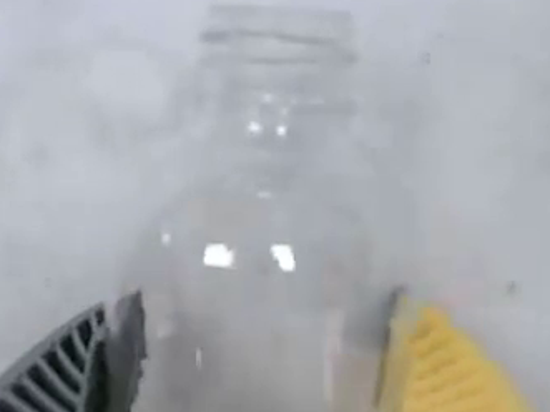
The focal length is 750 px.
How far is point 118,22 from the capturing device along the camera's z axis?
13.4 centimetres

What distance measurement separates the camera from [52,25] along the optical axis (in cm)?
13.5

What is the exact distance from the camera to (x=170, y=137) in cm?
13.8

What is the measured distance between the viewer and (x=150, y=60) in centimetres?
13.5

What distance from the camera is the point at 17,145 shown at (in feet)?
0.465

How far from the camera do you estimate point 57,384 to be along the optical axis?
102mm

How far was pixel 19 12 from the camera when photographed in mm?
135

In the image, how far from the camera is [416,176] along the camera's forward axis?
13.4 cm
